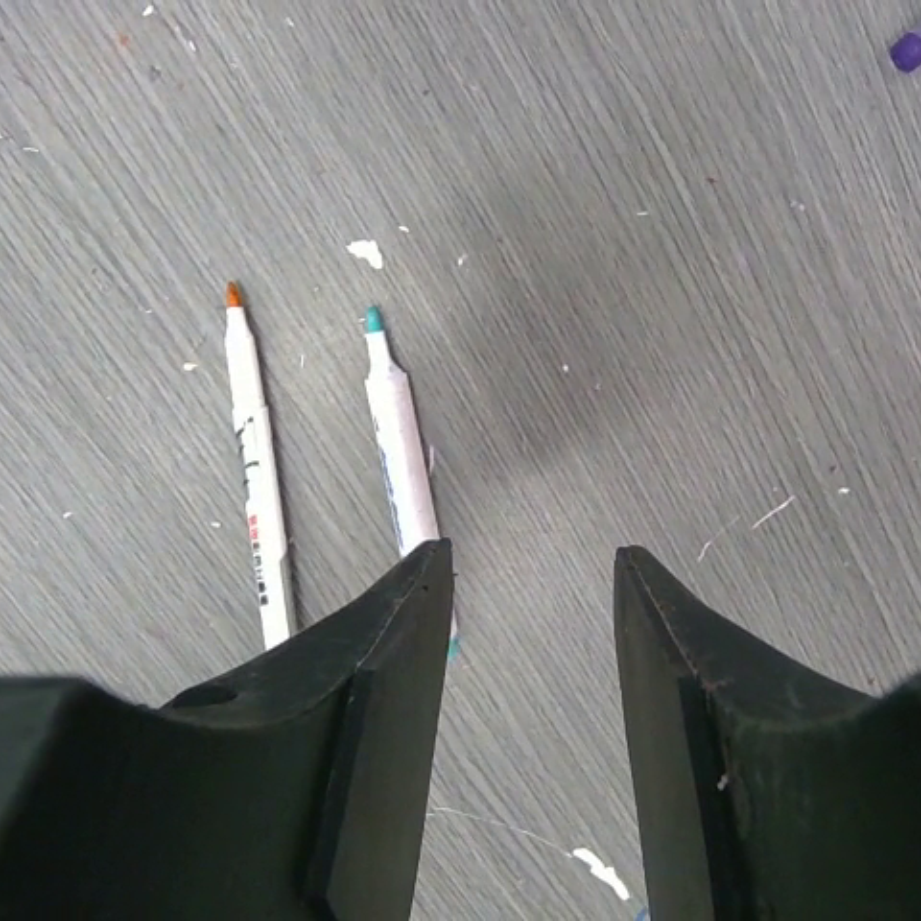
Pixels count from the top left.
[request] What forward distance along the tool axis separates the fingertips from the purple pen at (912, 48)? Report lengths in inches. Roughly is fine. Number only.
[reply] 6
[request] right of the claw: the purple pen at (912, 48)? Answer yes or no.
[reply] yes
